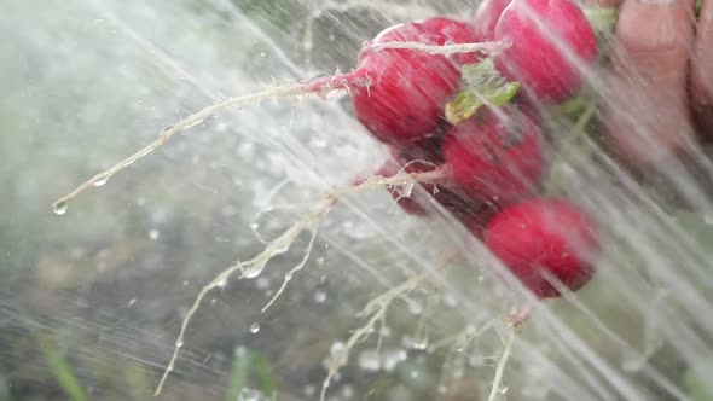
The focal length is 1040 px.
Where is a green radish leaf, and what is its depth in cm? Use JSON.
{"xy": [480, 91], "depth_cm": 27.7}
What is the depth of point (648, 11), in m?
0.279
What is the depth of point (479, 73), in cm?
27.8
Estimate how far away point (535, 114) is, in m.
0.286
